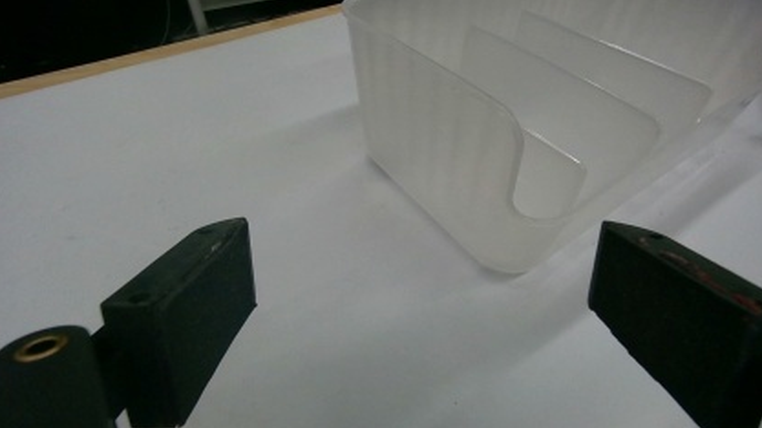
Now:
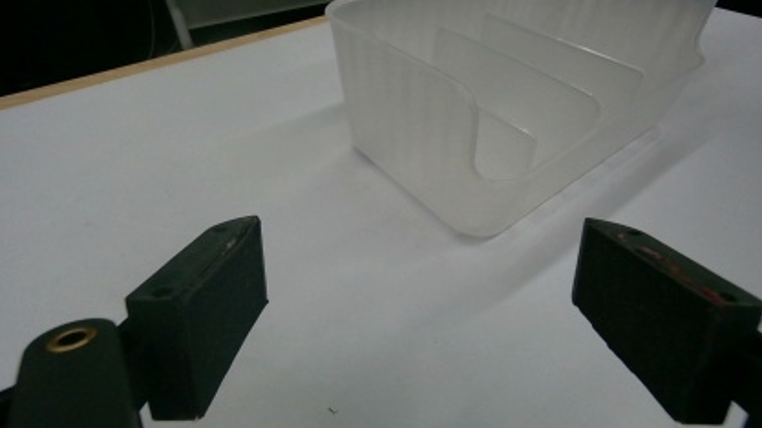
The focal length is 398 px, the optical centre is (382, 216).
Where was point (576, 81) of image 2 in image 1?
[626, 93]
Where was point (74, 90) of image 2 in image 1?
[72, 81]
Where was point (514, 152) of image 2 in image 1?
[556, 181]
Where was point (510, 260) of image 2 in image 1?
[543, 302]
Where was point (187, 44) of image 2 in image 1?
[202, 28]
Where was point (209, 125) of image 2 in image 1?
[212, 125]
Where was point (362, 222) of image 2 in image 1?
[375, 247]
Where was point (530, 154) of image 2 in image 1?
[577, 185]
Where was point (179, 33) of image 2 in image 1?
[194, 15]
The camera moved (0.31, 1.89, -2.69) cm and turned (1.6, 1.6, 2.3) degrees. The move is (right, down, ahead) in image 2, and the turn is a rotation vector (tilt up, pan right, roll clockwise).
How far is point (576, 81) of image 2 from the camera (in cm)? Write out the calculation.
Same point in image 1: (626, 93)
Lens distortion: small
Corrected for the turn = (626, 93) rotated by (-1.6, -1.6, -2.3) degrees = (604, 98)
Shift in x = 604 - 576 = 28 px
Pixels from centre = 604 - 382 = 222 px
Depth = (focal length * move right - pixels from centre * move ahead) / shift = (398 * 0.31 - 222 * (-2.69)) / 28 = (123.38 - (-597.18)) / 28 = 720.56 / 28 = 25.7 cm
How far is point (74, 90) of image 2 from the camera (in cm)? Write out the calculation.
Same point in image 1: (72, 81)
Lens distortion: small
Corrected for the turn = (72, 81) rotated by (-1.6, -1.6, -2.3) degrees = (51, 103)
Shift in x = 51 - 74 = -23 px
Pixels from centre = 51 - 382 = -331 px
Depth = (focal length * move right - pixels from centre * move ahead) / shift = (398 * 0.31 - (-331) * (-2.69)) / (-23) = (123.38 - 890.39) / (-23) = -767.01 / (-23) = 33.3 cm
